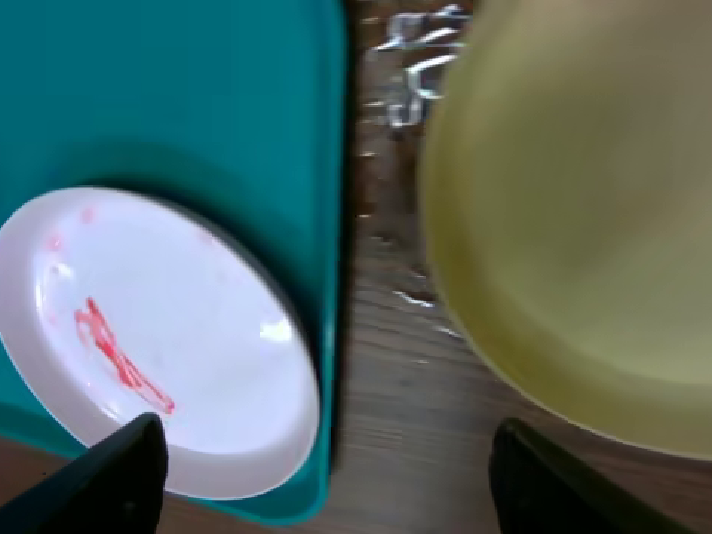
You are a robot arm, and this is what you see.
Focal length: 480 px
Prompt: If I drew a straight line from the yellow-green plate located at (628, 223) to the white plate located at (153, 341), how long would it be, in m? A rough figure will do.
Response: My estimate is 0.23 metres.

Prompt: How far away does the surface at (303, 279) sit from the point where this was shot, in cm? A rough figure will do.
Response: The surface at (303, 279) sits about 21 centimetres away.

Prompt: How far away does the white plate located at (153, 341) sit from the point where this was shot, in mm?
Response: Its depth is about 258 millimetres.

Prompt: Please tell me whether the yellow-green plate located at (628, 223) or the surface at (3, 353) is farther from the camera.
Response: Probably the surface at (3, 353).

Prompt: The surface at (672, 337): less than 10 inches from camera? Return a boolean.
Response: true

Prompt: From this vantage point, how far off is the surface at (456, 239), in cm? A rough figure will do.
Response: About 18 centimetres.

